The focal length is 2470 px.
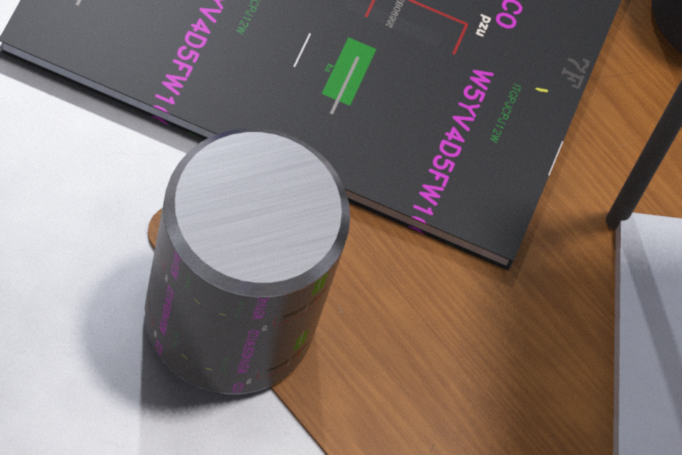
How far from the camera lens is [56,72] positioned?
3.628 ft

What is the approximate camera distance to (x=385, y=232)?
109.6cm

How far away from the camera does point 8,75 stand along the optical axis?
1.106m

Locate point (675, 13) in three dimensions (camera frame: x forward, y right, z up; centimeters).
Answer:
(113.8, 15.4, 9.8)

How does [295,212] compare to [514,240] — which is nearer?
[295,212]

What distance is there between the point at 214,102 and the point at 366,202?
3.21 inches

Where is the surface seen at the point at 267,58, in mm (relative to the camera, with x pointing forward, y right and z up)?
(1114, -33, 76)

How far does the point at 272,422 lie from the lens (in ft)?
3.451

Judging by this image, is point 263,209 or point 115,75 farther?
point 115,75

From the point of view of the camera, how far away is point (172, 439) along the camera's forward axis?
104.2cm

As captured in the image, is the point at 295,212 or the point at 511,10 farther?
the point at 511,10

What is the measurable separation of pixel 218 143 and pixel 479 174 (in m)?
0.167

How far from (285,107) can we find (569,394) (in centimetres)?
18.0

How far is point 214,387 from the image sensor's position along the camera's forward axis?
1042mm

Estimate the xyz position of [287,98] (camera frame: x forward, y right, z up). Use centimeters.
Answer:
(110.6, -2.4, 5.8)

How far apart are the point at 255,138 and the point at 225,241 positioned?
0.047m

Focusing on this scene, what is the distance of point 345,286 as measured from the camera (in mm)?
1082

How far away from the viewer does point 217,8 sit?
1121 millimetres

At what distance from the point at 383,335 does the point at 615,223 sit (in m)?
0.121

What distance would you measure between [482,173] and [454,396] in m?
0.105

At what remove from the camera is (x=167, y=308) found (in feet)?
3.304
